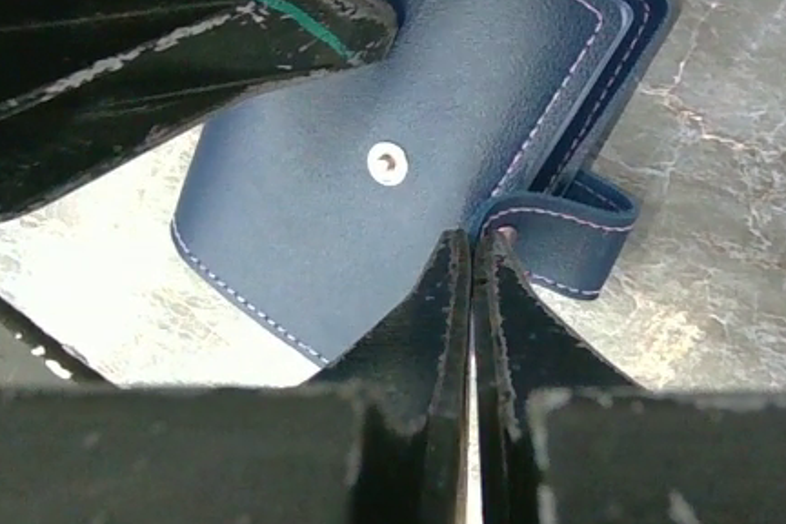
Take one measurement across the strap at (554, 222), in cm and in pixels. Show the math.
Real span: about 2.6 cm
Edges: (502, 197), (618, 254)
Span in pixels = sqrt((618 - 502)^2 + (254 - 197)^2) = 129 px
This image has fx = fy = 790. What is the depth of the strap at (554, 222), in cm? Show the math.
Depth = focal length * real span / span in pixels = 790 * 2.6 / 129 = 15.9 cm
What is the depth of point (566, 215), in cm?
15.2
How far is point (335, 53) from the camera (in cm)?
14.5
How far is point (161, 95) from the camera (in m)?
0.130
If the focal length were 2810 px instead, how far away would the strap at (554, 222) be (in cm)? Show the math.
Depth = focal length * real span / span in pixels = 2810 * 2.6 / 129 = 56.6 cm
